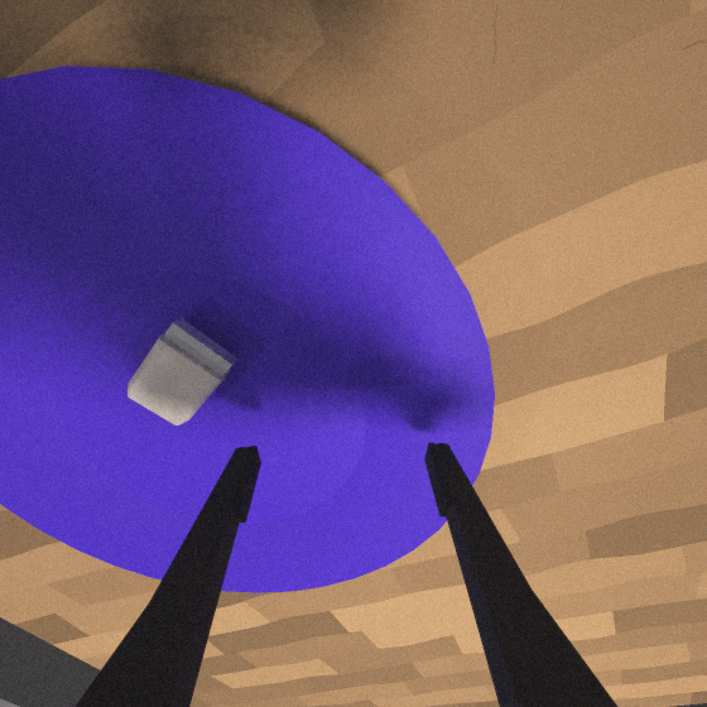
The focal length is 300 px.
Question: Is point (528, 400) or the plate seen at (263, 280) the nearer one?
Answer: The plate seen at (263, 280)

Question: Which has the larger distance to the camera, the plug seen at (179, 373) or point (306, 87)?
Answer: The plug seen at (179, 373)

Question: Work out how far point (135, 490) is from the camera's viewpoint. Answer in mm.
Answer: About 173 millimetres

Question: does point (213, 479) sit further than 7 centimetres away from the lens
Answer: Yep

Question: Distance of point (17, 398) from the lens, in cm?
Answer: About 14.0 centimetres

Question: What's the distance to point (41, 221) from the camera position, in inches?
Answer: About 4.0 inches

